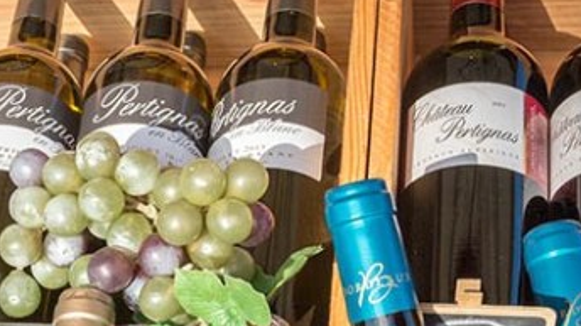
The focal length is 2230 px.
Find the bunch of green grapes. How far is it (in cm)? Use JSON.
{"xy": [125, 223], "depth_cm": 106.4}
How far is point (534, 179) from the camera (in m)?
1.12
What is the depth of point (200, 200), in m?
1.05
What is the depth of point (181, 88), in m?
1.19
